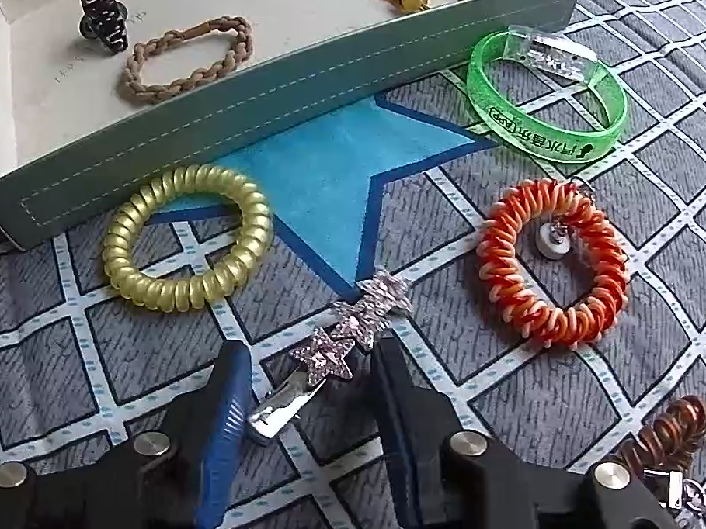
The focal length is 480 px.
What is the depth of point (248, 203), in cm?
15.4
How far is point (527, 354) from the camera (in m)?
0.129
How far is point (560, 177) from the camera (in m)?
0.167
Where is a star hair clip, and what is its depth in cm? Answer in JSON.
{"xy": [320, 356], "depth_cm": 12.6}
